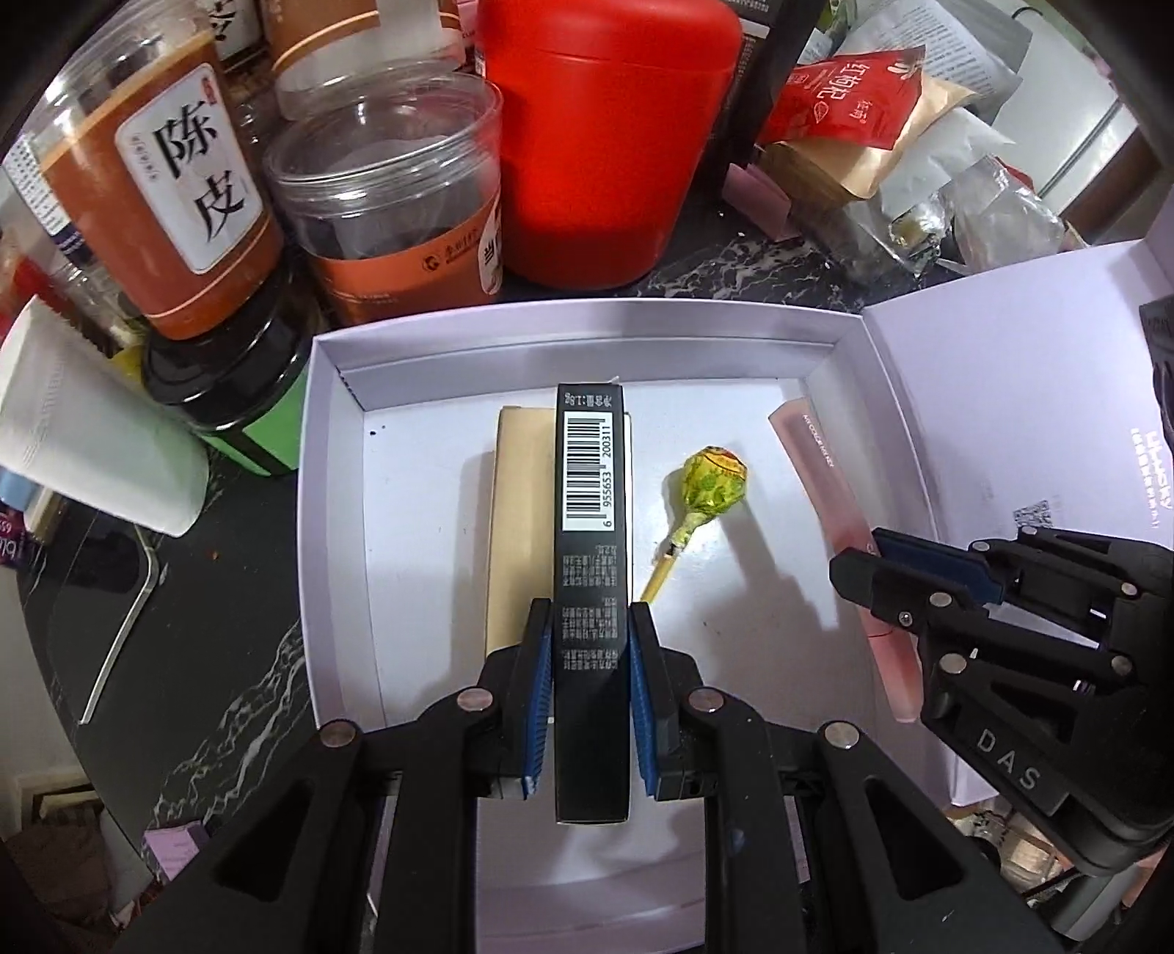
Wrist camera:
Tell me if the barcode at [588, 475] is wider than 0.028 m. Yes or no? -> No.
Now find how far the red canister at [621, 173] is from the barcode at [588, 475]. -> Best guess: 0.122 m.
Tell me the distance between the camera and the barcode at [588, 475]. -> The barcode at [588, 475] sits about 0.108 m away.
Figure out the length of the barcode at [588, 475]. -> I'd put the barcode at [588, 475] at 0.029 m.
